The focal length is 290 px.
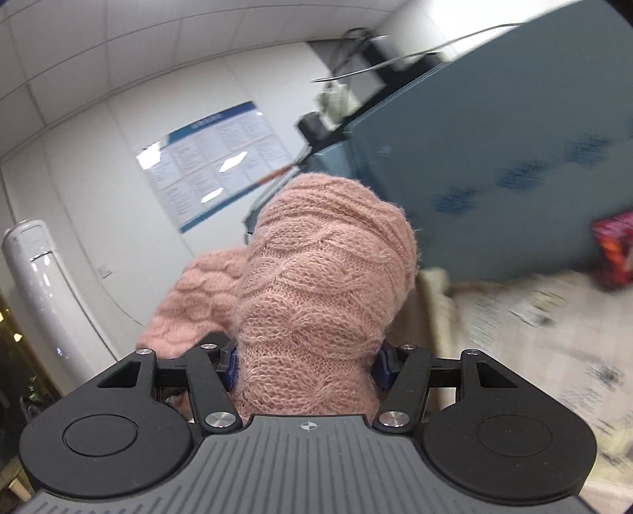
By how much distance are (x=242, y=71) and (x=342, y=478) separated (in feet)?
10.163

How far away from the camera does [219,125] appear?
2.256m

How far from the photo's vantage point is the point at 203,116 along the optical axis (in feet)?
7.189

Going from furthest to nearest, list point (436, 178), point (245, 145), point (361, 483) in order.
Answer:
point (245, 145), point (436, 178), point (361, 483)

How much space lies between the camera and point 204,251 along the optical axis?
209.1cm

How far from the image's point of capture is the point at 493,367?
2.88 inches

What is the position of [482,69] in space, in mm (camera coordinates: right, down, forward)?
(172, -189, 203)

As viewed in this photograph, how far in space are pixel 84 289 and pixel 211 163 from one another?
1.378m

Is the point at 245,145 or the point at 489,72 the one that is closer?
the point at 489,72

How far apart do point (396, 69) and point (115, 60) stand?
2.273 m

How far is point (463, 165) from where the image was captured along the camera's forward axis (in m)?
0.275

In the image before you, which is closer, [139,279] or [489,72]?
[489,72]

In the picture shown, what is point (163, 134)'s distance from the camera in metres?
2.022

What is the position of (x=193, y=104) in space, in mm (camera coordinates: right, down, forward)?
(-971, -1374, 2155)

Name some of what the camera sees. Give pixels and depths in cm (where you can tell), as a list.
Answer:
- white floor air conditioner (43, 300)
- lit phone (615, 253)
- printed bedsheet (533, 332): 21.6 cm
- blue-grey partition panel (494, 166): 25.1 cm

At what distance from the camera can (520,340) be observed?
0.219 m

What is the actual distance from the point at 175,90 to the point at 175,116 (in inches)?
11.50

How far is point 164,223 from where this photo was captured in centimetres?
197.4
